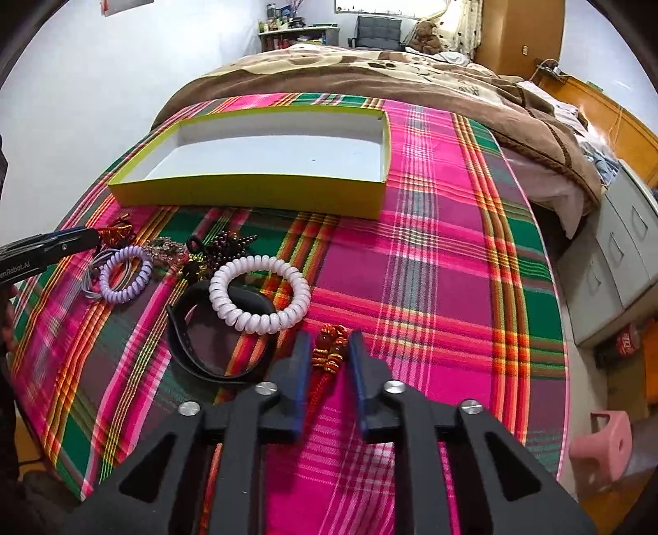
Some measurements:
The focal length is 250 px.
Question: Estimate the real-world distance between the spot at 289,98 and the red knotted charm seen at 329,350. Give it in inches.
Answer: 16 inches.

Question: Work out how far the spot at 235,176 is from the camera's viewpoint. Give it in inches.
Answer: 6 inches.

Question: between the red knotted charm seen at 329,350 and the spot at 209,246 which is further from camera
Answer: The spot at 209,246.

